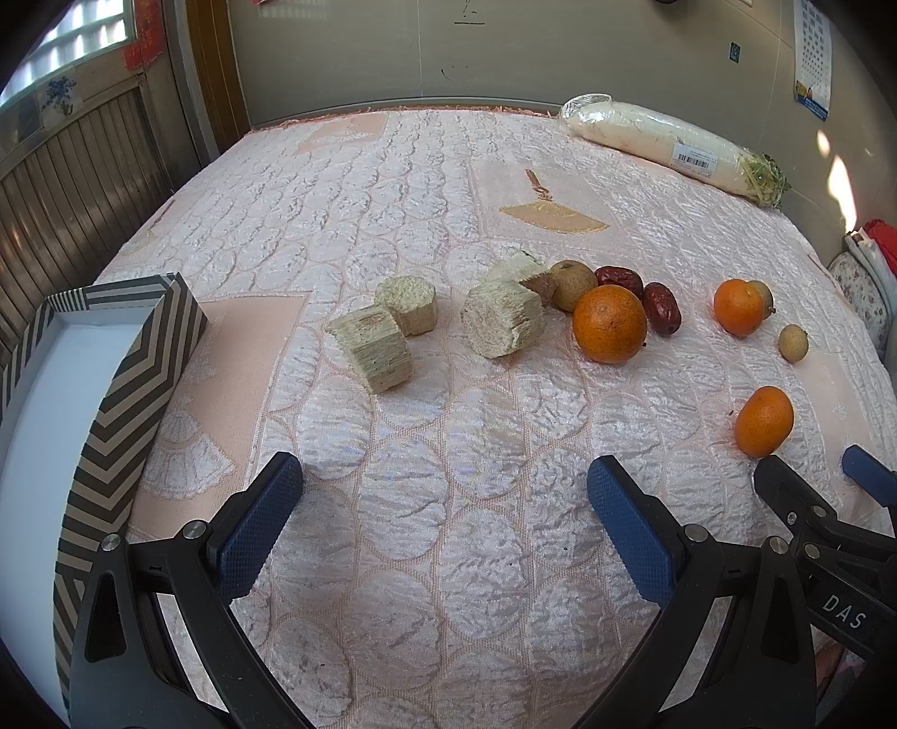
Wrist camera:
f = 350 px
If the large orange near x=609, y=314 were knocked directly away from the beige chunk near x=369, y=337, would it slide toward the right or left edge of the picture?
A. left B. right
B
Which way does the large orange near x=609, y=314 slide in the picture if it's pulled away from the beige chunk, right or left?
A. left B. right
B
